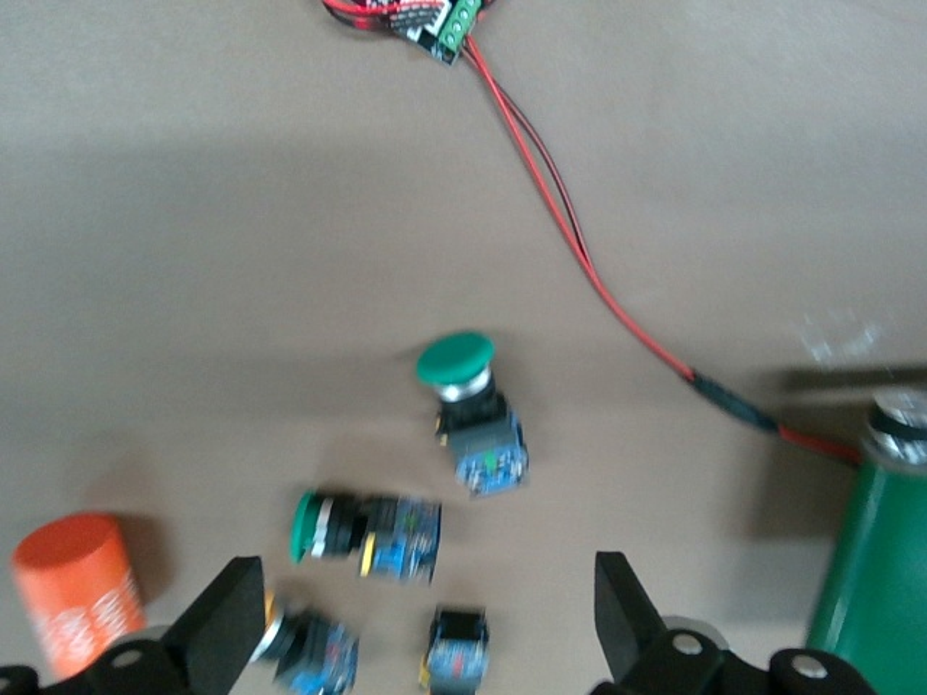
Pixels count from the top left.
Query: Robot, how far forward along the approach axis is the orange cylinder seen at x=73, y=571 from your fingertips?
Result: 12 centimetres.
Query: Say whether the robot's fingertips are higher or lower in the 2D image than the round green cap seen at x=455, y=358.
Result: Lower.
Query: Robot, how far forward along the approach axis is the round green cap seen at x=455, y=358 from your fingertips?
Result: 10 centimetres.
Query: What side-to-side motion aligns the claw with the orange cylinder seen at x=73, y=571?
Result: Left by 20 centimetres.
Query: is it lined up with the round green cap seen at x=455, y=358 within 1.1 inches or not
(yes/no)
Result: No.
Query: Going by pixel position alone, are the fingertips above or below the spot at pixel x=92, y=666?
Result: Above.
